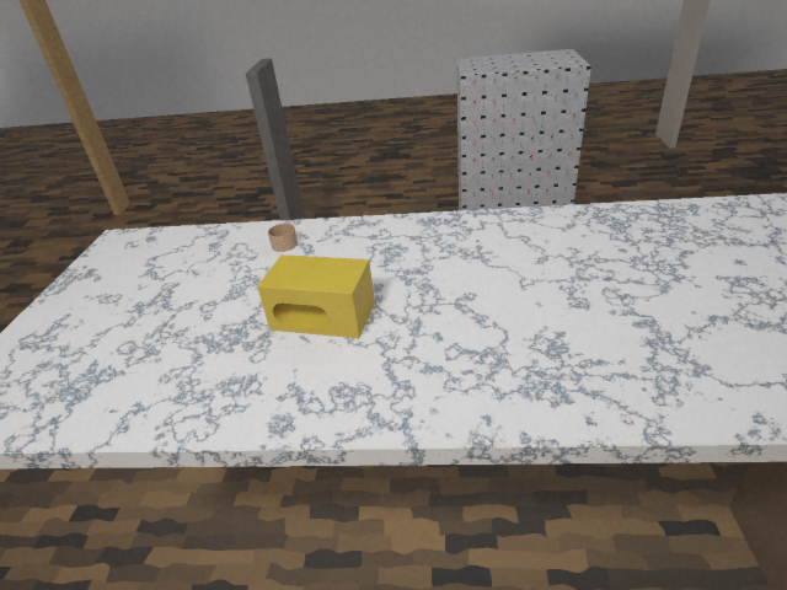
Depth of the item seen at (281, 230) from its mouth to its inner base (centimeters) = 2.3 cm
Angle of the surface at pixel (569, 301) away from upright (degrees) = 90 degrees
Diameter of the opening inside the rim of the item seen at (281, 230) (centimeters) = 4.2 cm
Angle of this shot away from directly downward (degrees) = 54 degrees
